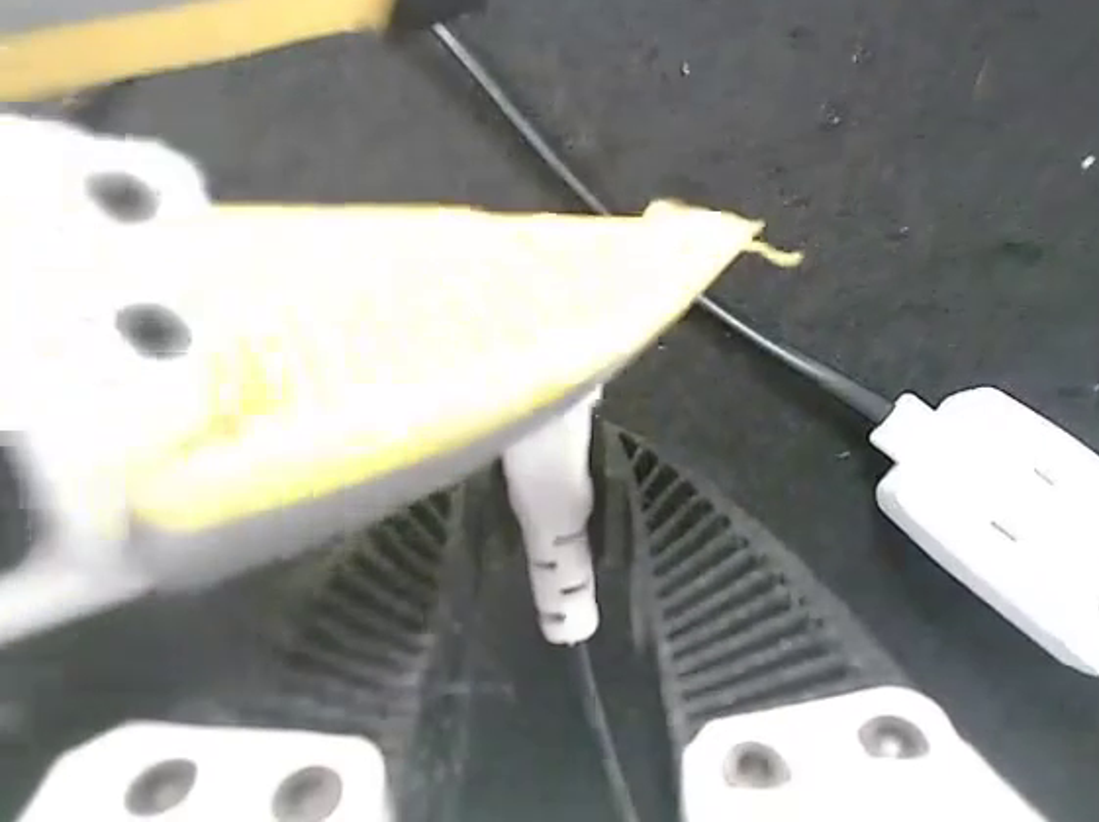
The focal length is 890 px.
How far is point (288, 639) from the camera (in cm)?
8.5
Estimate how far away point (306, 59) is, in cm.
18.3
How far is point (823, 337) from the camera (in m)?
0.17
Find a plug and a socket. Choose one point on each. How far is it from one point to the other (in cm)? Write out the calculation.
Plug: pixel (551, 550), depth ~ 11.7 cm
Socket: pixel (1049, 531), depth ~ 14.9 cm
Offset across the image ~ 8.1 cm
Depth offset = 14.9 - 11.7 = 3.2 cm
Distance = sqrt(offset across the image**2 + depth offset**2) = sqrt(8.1**2 + 3.2**2) = 8.7 cm
